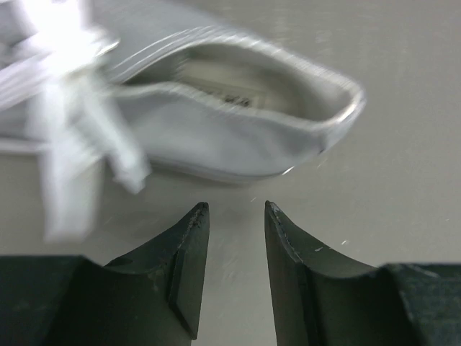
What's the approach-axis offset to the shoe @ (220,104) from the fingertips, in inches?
1.0 inches

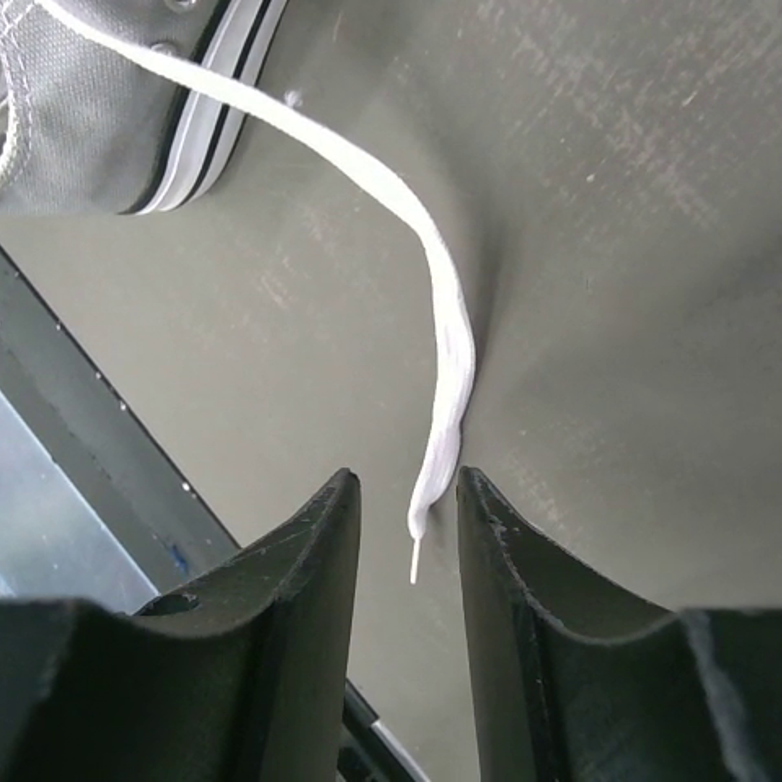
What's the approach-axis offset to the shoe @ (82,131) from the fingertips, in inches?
2.8 inches

